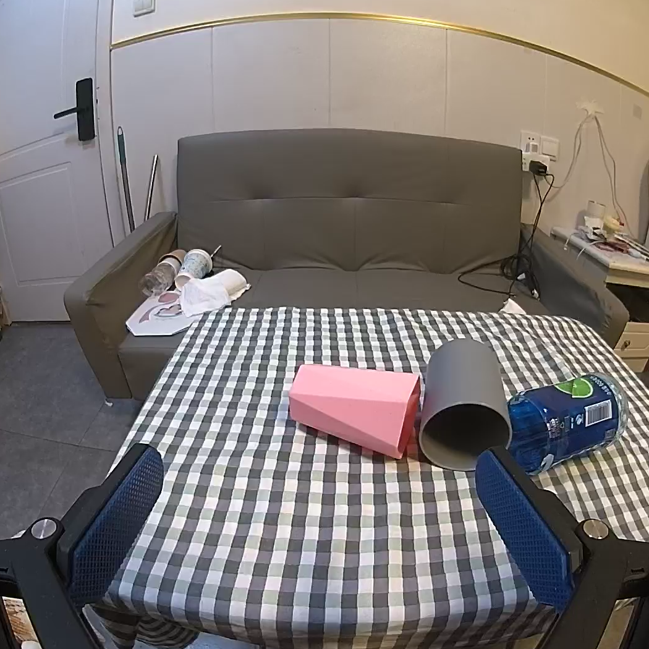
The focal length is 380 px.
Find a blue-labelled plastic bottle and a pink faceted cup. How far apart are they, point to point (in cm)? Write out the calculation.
Blue-labelled plastic bottle: at (571, 421), depth ≈ 23.8 cm
Pink faceted cup: at (355, 408), depth ≈ 27.9 cm
Offset across the image ≈ 16.5 cm
Depth offset = 27.9 - 23.8 = 4.1 cm
Distance = √(offset across the image² + depth offset²) = √(16.5² + 4.1²) = 17.0 cm
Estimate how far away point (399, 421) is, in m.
0.264
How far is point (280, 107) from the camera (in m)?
1.094
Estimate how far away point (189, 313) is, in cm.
93.1
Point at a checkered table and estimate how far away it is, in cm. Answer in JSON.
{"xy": [308, 510], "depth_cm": 25.0}
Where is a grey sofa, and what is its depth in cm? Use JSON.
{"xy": [345, 226], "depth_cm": 116.3}
